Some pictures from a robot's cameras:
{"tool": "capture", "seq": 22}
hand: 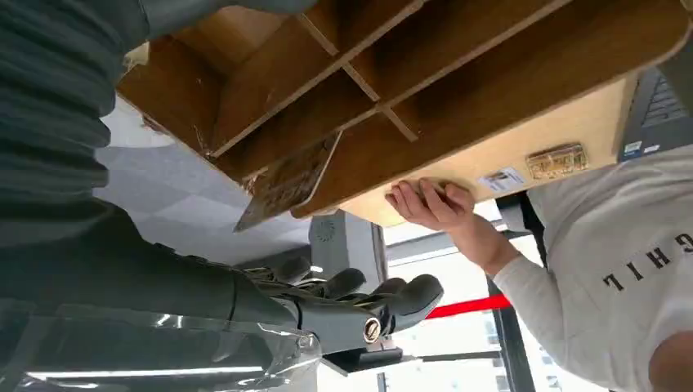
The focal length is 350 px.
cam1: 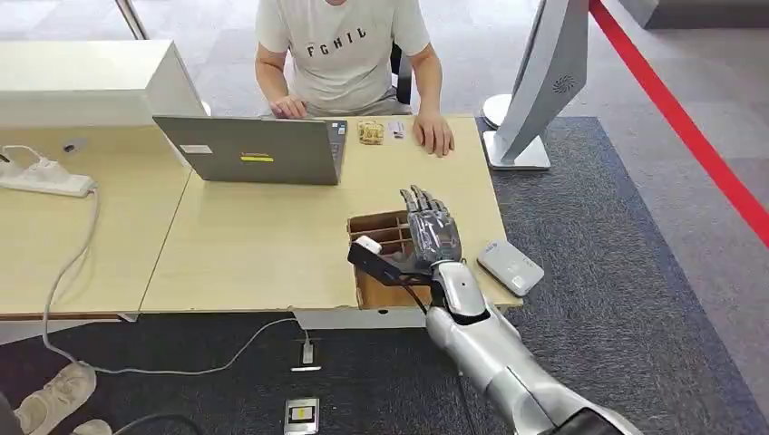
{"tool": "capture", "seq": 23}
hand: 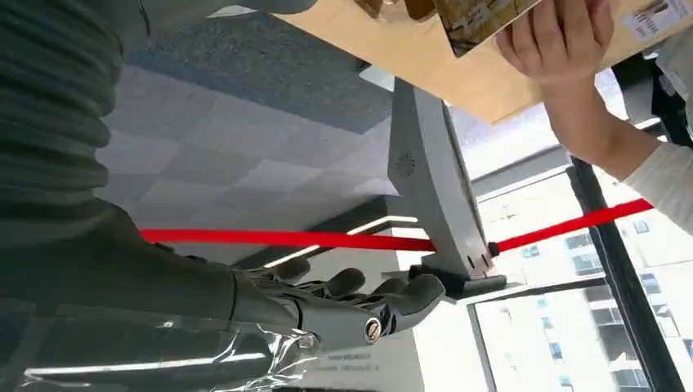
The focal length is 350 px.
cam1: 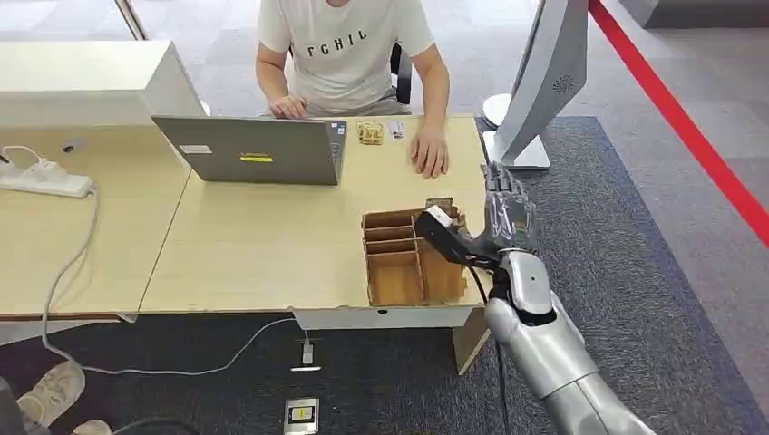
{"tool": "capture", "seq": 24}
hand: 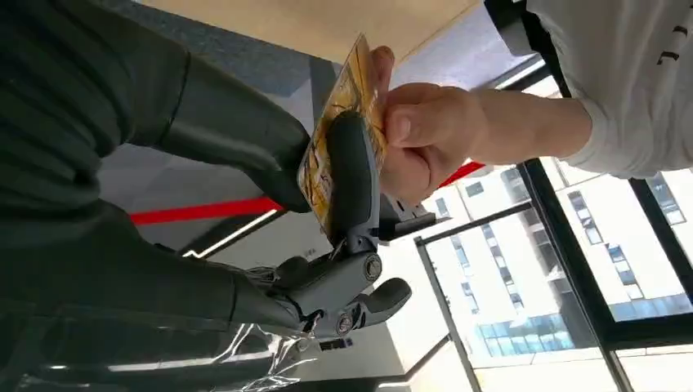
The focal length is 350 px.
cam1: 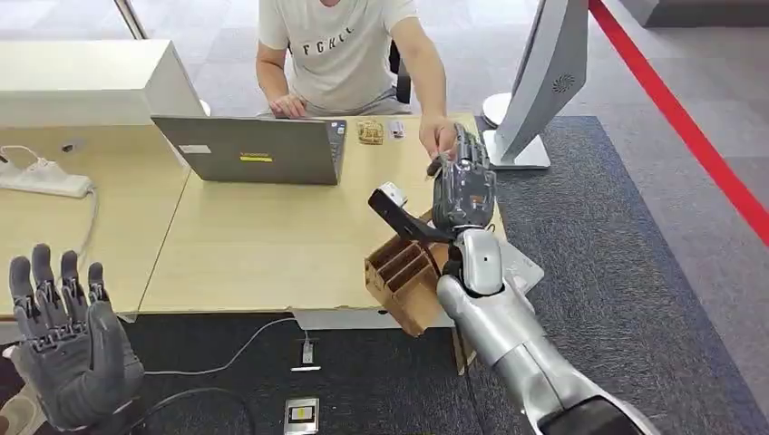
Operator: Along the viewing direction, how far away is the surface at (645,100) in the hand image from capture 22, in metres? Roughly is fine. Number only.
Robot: 0.4
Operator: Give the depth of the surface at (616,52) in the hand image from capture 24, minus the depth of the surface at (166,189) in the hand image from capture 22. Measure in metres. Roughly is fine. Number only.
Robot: -1.5
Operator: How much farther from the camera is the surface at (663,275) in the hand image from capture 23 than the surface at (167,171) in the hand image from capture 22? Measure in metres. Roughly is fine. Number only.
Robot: 0.8
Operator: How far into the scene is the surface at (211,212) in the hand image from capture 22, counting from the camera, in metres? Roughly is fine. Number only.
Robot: 2.5
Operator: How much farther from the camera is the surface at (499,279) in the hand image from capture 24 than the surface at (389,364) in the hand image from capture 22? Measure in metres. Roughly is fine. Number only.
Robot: 2.4
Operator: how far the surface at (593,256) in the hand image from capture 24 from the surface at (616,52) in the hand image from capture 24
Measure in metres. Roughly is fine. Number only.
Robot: 3.1
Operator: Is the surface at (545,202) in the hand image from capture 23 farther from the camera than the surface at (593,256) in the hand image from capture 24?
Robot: yes
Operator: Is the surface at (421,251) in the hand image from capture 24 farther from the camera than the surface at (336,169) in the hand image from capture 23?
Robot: yes
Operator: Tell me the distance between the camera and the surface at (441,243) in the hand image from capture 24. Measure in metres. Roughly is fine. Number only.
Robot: 4.1
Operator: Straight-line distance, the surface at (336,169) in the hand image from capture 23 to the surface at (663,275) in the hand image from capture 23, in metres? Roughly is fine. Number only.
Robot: 2.7
